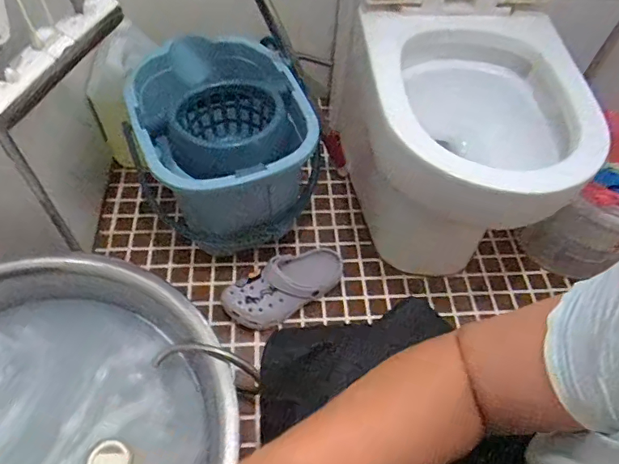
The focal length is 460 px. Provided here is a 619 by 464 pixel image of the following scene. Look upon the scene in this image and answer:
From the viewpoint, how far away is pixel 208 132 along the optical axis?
847mm

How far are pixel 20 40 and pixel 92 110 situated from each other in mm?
380

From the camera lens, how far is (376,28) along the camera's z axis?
32.20 inches

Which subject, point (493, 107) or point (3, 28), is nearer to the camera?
point (3, 28)

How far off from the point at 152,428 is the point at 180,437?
48 mm

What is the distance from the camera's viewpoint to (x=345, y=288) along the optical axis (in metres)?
0.943

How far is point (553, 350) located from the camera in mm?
270

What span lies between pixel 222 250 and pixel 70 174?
379 millimetres

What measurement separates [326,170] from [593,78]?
76.0cm

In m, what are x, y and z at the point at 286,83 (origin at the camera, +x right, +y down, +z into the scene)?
(-0.040, -0.264, 0.824)

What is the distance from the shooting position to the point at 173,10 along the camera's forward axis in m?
1.064

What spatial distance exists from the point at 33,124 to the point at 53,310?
394mm

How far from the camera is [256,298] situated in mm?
856

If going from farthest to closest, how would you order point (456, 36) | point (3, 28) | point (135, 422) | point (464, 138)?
point (464, 138) > point (456, 36) > point (135, 422) > point (3, 28)

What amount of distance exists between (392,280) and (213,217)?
39.7 cm

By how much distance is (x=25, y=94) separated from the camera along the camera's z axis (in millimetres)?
595

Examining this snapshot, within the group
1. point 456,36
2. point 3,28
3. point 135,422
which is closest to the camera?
point 3,28

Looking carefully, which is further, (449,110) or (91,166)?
(91,166)

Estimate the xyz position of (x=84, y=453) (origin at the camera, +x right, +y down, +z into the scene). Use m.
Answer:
(-0.330, 0.325, 0.680)

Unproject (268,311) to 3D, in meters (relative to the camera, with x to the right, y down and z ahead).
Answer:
(-0.076, 0.147, 0.854)

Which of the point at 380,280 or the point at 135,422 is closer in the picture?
the point at 135,422

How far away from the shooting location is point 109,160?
1.028 meters

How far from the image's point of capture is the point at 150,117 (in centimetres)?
81.1
